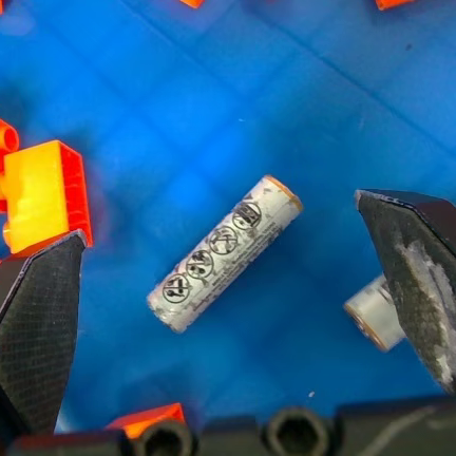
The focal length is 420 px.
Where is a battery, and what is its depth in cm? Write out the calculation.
Pixel: (268, 208)
Edge pixels: (159, 319), (288, 189)
Apparent size = √((288 − 159)² + (319 − 189)²) = 183 px
True size ≈ 5.2 cm
Distance from the camera = focal length × true size / apparent size = 420 × 5.2 / 183 = 11.9 cm
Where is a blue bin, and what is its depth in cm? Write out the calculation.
Pixel: (316, 89)
Edge pixels: (187, 7), (187, 413)
Apparent size = 413 − 7 = 406 px
True size ≈ 13.3 cm
Distance from the camera = focal length × true size / apparent size = 420 × 13.3 / 406 = 13.8 cm
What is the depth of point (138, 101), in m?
0.143
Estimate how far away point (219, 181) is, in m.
0.132
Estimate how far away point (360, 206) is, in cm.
10.4
